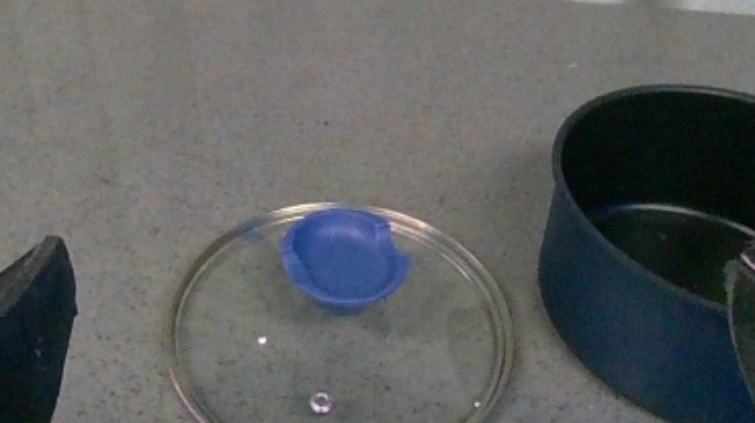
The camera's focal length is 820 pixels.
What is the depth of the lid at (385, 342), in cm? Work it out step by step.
True span ≈ 16.4 cm
Endpoints: (172, 342), (512, 342)
Span in pixels = 512 − 172 = 340 px
Depth = focal length × true span / span in pixels = 820 × 16.4 / 340 = 39.6 cm
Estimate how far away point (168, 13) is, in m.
0.70
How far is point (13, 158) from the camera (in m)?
0.52
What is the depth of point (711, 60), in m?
0.64
